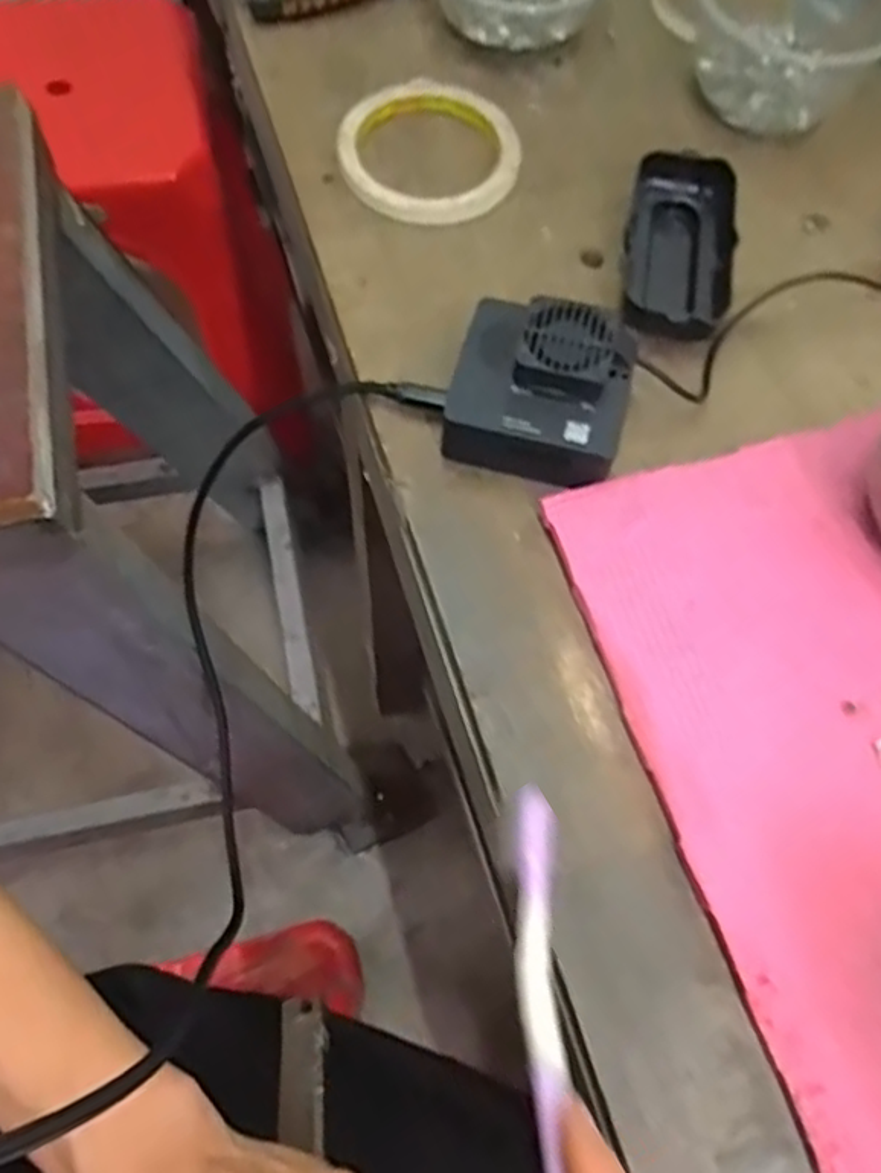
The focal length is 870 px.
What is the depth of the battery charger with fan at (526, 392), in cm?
39.2
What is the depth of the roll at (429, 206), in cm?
47.6
